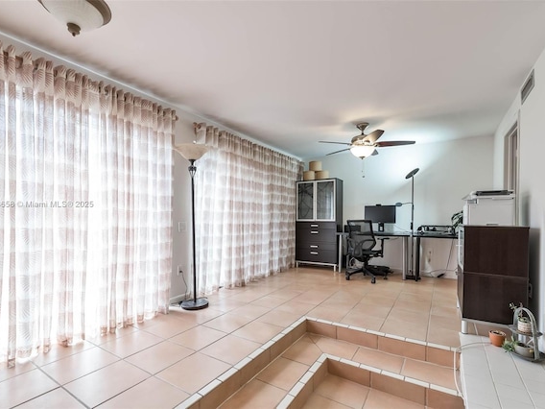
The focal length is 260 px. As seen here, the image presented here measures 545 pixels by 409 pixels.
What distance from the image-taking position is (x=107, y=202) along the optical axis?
2.47 meters

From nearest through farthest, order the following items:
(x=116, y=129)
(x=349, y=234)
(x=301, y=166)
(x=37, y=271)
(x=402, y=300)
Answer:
(x=37, y=271), (x=116, y=129), (x=402, y=300), (x=349, y=234), (x=301, y=166)

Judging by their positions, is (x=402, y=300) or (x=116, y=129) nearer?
(x=116, y=129)

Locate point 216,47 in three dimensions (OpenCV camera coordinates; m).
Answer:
(-0.43, -1.22, 2.05)

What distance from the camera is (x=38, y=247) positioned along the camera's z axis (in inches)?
80.7

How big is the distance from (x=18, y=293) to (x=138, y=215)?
1.06 meters

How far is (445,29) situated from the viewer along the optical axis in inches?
70.5

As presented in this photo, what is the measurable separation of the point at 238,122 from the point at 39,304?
293 cm

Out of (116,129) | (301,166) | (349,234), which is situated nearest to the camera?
(116,129)

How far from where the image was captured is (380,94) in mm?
2823

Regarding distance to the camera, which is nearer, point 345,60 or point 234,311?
point 345,60

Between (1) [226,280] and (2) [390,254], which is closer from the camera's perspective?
(1) [226,280]

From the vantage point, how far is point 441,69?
230 cm

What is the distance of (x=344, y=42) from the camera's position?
196cm

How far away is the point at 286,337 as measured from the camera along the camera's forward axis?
2394 millimetres

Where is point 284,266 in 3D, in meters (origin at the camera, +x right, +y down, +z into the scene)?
(0.24, 1.22, 5.19)

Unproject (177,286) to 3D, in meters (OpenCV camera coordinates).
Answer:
(-1.16, 1.01, 3.27)

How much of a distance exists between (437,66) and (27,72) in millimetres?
3291

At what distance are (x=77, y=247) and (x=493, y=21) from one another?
3543 mm

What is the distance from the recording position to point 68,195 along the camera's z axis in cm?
223

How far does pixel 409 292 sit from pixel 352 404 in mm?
2301

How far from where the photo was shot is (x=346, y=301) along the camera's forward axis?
3277mm

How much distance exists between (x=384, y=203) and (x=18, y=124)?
5210mm
